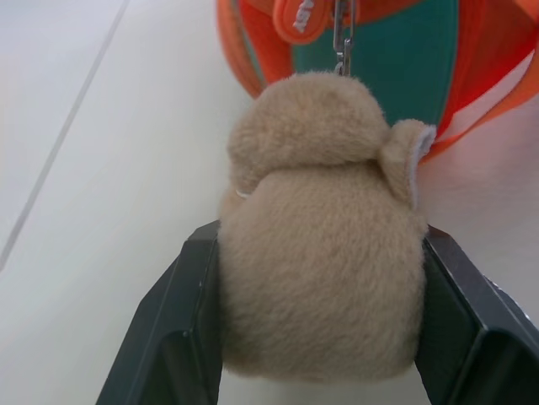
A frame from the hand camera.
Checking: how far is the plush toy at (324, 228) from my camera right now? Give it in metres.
0.068 metres
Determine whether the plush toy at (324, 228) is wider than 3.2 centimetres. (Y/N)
Y
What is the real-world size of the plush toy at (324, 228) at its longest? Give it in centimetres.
6.9 centimetres
